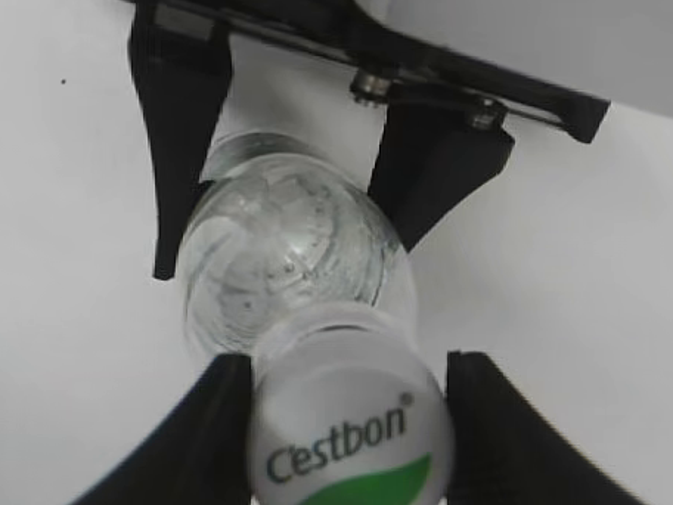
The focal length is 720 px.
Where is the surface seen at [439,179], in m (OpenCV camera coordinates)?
(0.029, -0.021, 0.206)

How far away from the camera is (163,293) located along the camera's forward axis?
275 mm

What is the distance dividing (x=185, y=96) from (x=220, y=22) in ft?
0.06

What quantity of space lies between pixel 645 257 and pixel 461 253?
0.09 m

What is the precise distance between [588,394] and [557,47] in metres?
0.25

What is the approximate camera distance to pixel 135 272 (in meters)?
0.27

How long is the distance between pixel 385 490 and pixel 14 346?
204mm

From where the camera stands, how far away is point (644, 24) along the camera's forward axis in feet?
0.37

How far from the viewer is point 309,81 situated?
26.7 cm

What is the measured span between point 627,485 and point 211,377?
0.30m

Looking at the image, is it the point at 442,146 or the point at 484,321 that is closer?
the point at 442,146

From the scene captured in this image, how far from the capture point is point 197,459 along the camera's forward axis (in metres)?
0.09

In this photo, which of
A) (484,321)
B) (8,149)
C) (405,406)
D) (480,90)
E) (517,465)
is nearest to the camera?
(517,465)

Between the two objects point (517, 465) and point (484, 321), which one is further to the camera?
point (484, 321)

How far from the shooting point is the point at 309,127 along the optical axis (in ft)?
0.89

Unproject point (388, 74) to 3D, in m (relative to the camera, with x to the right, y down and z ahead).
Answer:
(0.013, -0.043, 0.175)

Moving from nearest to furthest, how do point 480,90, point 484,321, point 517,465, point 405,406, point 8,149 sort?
point 517,465, point 405,406, point 480,90, point 8,149, point 484,321

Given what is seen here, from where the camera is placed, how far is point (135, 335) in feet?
0.91

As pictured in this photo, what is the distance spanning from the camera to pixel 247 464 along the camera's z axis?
0.349 ft

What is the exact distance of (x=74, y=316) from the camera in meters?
0.27

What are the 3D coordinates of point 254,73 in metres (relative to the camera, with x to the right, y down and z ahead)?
(-0.029, -0.064, 0.262)

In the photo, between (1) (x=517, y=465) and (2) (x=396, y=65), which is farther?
(2) (x=396, y=65)
